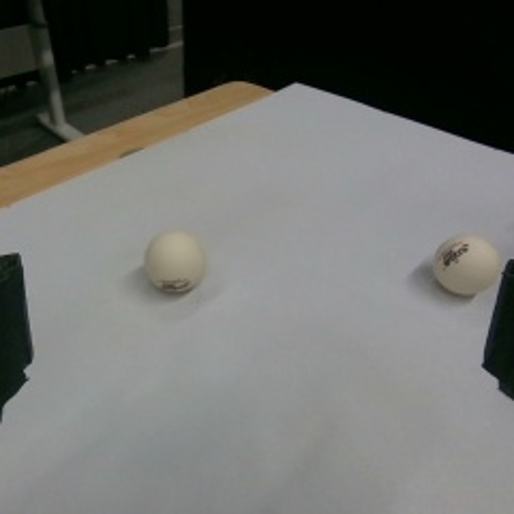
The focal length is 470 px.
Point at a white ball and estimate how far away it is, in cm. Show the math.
Position in the image: (174, 251)
Endpoints: (174, 230), (174, 292)
Span in the image = 292 - 230 = 62 px
Real span ≈ 3.9 cm
Depth = focal length * real span / span in the image = 470 * 3.9 / 62 = 29.6 cm
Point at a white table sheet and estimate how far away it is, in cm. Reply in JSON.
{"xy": [285, 390], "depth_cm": 25.6}
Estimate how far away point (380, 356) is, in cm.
27.5
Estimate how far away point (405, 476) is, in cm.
22.2
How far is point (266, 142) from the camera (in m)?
0.476
